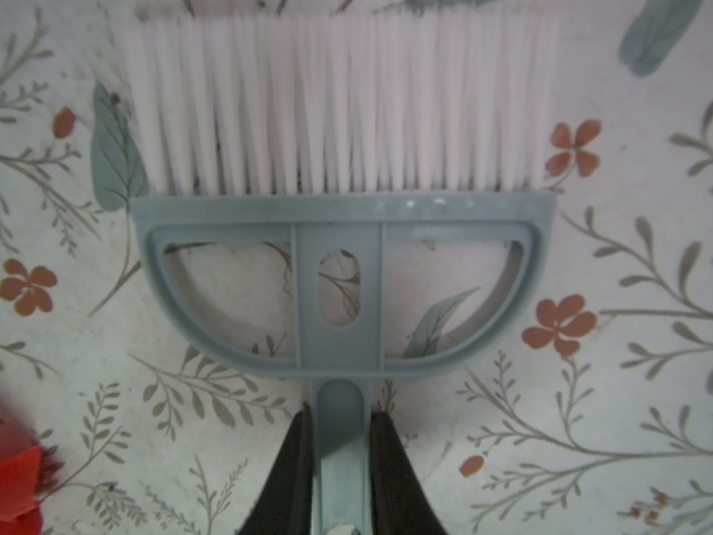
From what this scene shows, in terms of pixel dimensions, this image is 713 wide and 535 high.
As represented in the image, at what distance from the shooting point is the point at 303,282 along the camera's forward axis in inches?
3.30

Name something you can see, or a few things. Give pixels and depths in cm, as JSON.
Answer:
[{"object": "brush", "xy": [340, 213], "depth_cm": 7.6}]

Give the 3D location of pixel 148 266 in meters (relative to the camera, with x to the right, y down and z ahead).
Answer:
(-0.059, 0.000, 0.082)

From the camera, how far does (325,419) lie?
0.09m

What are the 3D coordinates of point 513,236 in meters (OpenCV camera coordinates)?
(0.042, -0.008, 0.082)

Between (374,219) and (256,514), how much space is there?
6.5 centimetres

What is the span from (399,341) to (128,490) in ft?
0.36

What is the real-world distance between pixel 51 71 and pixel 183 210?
2.02 inches

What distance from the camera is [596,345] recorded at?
0.302 ft

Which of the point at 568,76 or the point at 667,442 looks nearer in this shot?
the point at 568,76

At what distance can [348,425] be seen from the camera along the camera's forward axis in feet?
0.31

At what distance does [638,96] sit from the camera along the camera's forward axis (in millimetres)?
78

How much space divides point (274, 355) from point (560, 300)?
0.283 ft

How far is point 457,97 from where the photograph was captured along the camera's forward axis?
0.07m

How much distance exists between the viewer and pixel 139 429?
3.90 inches

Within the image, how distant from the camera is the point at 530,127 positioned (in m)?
0.08
